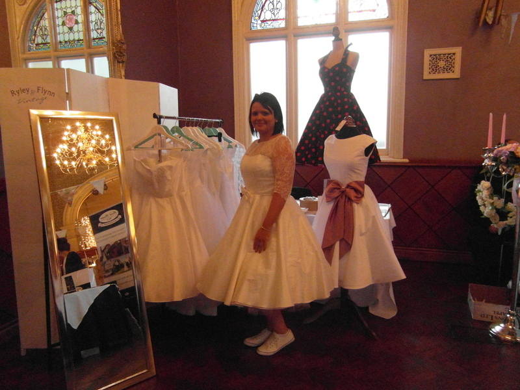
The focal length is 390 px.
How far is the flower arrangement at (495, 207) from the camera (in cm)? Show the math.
Endpoints: (477, 184), (512, 227)
Actual span: about 39.4 cm
Apparent span = sqrt((512 - 477)^2 + (227 - 184)^2) = 55 px
Distance = focal length * actual span / apparent span = 390 * 39.4 / 55 = 279.4 cm
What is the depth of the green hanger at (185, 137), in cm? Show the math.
Endpoints: (165, 125), (197, 149)
Actual span: about 25.4 cm
Apparent span = sqrt((197 - 165)^2 + (149 - 125)^2) = 40 px
Distance = focal length * actual span / apparent span = 390 * 25.4 / 40 = 247.7 cm
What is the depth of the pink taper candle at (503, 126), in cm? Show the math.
Endpoints: (505, 113), (502, 144)
Actual span: about 18.5 cm
Apparent span = sqrt((505 - 502)^2 + (144 - 113)^2) = 31 px
Distance = focal length * actual span / apparent span = 390 * 18.5 / 31 = 232.7 cm
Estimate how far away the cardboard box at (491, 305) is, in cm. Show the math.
Endpoints: (467, 302), (509, 302)
Actual span: about 29.1 cm
Apparent span = 509 - 467 = 42 px
Distance = focal length * actual span / apparent span = 390 * 29.1 / 42 = 270.2 cm
